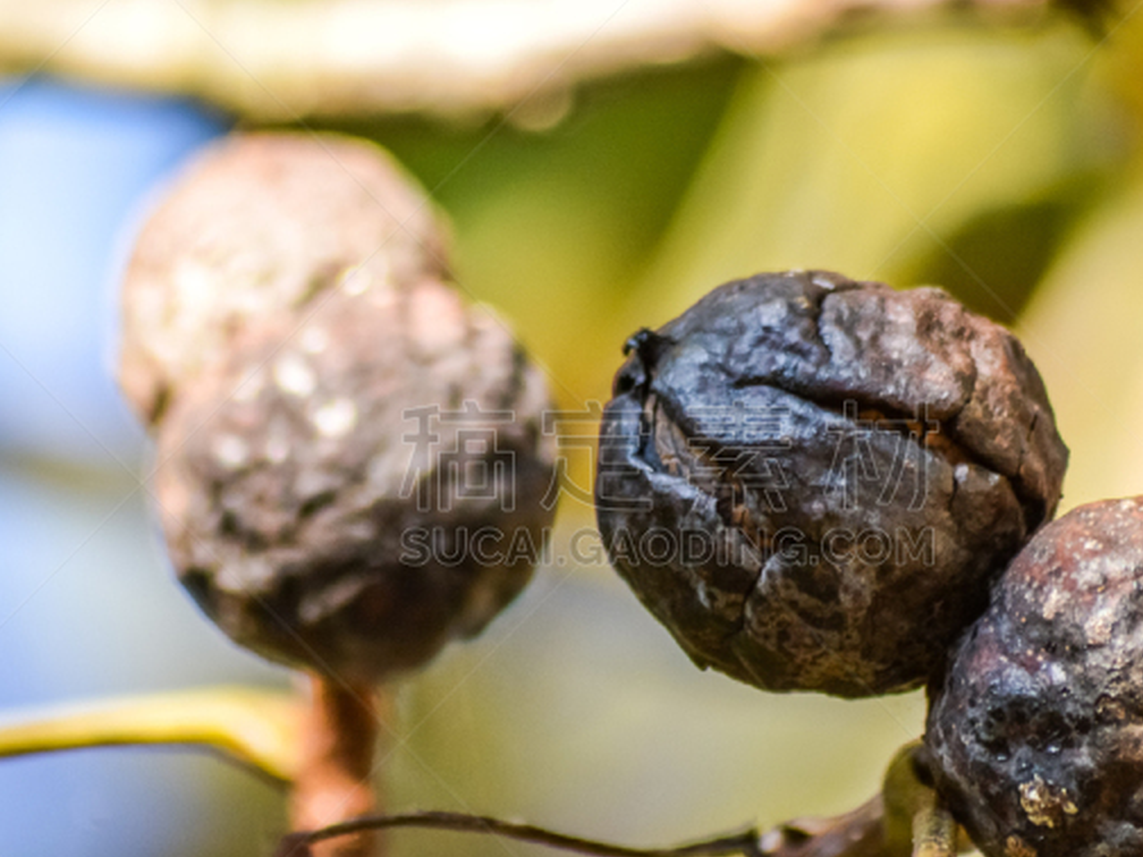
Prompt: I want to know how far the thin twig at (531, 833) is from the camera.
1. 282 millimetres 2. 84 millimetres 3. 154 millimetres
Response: 3.

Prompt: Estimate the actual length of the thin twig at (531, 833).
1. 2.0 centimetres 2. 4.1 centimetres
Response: 2.

